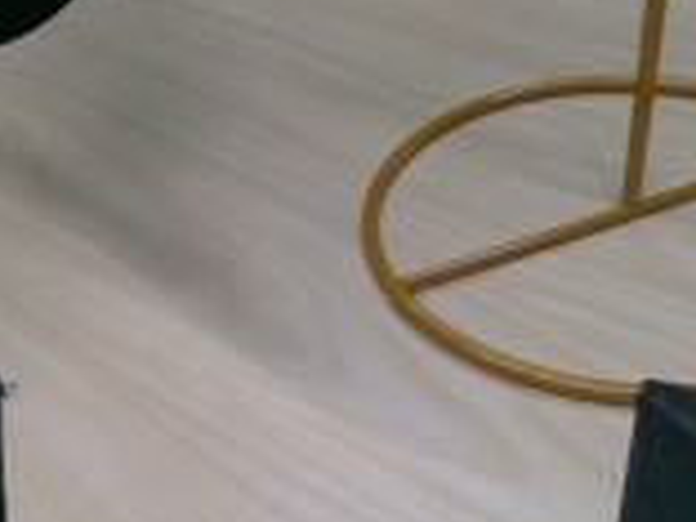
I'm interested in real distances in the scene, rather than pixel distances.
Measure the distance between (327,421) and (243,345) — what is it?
3.9cm

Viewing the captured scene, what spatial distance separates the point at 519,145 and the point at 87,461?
184 millimetres

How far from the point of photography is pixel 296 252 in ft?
1.019

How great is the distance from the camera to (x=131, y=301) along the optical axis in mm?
297

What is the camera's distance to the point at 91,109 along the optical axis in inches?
15.43

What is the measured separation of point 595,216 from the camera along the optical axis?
308 millimetres

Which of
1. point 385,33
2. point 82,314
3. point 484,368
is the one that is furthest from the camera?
point 385,33

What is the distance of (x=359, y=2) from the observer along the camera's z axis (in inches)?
17.27

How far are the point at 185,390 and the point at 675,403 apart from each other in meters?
0.186

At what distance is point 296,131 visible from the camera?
14.35 inches

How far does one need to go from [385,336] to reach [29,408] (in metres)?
0.104

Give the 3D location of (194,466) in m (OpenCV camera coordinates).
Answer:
(-0.040, 0.053, 0.245)

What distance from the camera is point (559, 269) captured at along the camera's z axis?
0.295 meters

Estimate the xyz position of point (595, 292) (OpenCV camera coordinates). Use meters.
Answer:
(0.069, 0.010, 0.286)

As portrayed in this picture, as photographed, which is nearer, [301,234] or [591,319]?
[591,319]

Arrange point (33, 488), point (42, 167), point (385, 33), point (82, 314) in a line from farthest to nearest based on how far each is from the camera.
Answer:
point (385, 33)
point (42, 167)
point (82, 314)
point (33, 488)

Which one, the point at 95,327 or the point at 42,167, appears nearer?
the point at 95,327

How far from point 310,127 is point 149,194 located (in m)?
0.065

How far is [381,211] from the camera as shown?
1.053ft

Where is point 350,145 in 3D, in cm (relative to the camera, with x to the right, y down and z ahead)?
(0.0, -4.1, 35.5)

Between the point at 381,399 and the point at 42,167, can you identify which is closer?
the point at 381,399

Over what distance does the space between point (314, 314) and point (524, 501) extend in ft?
0.282

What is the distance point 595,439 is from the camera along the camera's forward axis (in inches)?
9.66
